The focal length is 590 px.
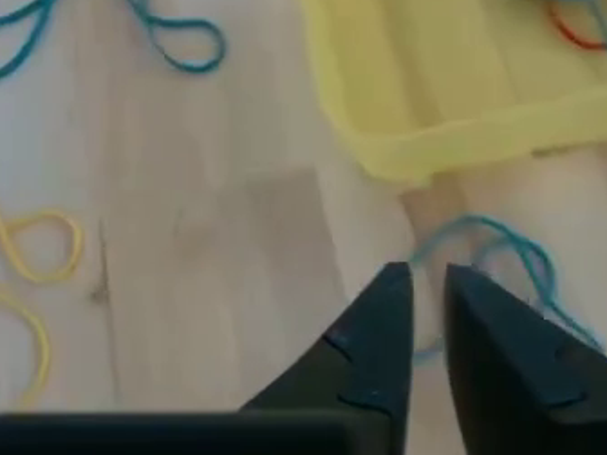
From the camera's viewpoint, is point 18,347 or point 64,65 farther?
point 64,65

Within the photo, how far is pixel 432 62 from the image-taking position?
9.48 inches

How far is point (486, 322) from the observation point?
3.10 inches

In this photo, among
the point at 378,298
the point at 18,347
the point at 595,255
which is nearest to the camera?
the point at 378,298

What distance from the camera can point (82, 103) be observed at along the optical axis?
257 millimetres

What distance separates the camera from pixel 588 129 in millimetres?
206

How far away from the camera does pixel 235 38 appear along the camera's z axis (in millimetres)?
255

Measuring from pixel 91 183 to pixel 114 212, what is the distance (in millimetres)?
16

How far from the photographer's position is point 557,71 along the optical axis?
23.2 cm

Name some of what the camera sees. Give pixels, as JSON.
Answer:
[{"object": "thin blue-green rubber band", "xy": [503, 273]}]

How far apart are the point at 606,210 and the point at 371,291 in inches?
6.58

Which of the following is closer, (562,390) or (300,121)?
(562,390)

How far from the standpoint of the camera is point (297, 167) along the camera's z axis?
23.9 centimetres

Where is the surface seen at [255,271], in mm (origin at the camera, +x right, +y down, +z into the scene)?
(-17, 17, 232)

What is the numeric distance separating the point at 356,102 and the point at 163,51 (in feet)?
0.284

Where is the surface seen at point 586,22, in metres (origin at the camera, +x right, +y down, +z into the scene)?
(0.121, -0.088, 0.232)

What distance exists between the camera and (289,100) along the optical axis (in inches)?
9.67

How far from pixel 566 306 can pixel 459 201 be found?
57 millimetres
